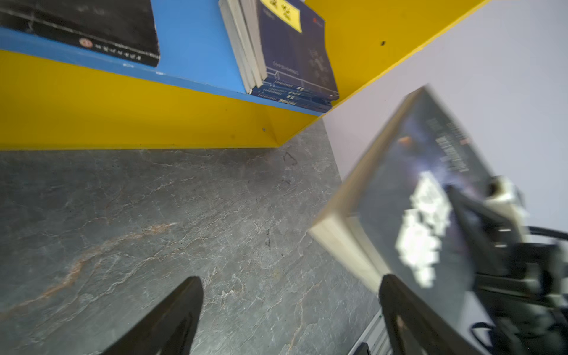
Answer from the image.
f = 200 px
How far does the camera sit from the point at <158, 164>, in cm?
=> 27.7 centimetres
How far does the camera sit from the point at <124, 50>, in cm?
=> 14.3 centimetres
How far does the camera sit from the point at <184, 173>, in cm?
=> 29.9 centimetres
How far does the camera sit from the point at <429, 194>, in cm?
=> 18.4 centimetres
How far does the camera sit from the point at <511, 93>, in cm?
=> 45.7 centimetres
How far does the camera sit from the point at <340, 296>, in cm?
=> 45.1 centimetres
